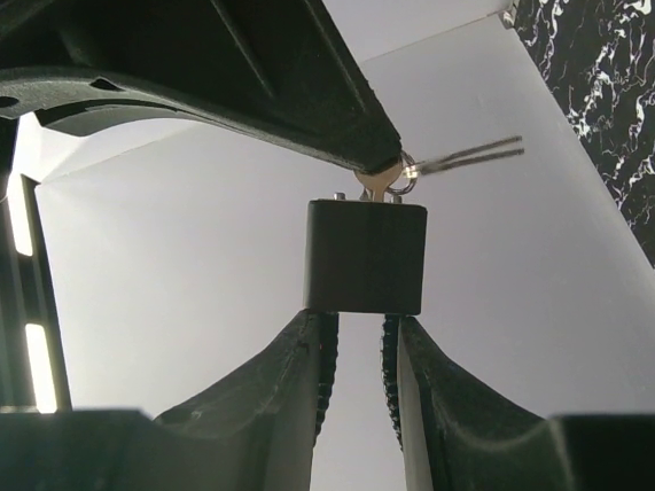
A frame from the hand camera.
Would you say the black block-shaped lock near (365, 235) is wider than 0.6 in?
yep
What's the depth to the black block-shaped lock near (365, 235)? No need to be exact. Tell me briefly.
Maybe 5 in.
